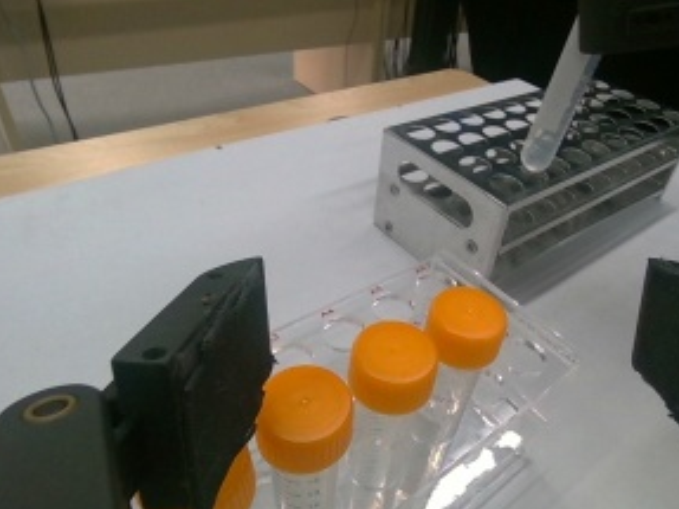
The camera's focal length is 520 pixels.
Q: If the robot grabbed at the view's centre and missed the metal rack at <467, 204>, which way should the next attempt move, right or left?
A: Right
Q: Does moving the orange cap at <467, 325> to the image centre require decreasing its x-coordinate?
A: Yes
